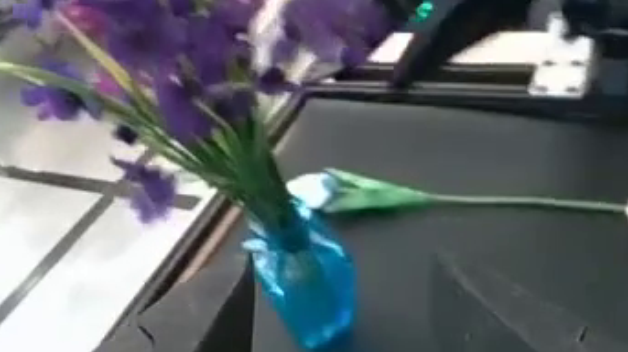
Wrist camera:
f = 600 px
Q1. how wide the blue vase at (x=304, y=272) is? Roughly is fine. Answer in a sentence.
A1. The estimated width of the blue vase at (x=304, y=272) is 7 cm.

